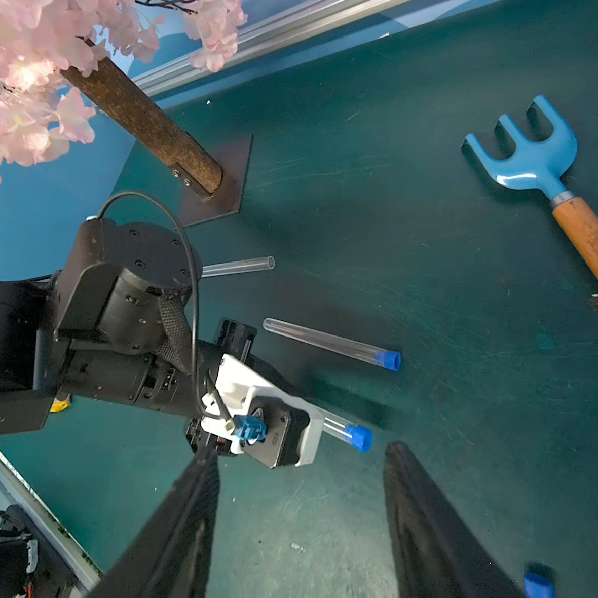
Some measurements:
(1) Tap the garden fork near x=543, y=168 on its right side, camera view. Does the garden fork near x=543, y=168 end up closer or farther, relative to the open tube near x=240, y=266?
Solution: Closer
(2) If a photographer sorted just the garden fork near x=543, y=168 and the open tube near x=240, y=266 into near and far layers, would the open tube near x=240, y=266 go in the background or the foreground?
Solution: The background
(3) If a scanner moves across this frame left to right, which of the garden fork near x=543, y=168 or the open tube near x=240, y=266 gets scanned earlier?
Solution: The open tube
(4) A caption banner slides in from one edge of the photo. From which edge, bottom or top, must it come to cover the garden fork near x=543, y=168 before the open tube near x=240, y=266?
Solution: Top
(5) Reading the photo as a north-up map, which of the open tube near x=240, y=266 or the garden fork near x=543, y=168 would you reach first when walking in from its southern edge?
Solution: The open tube
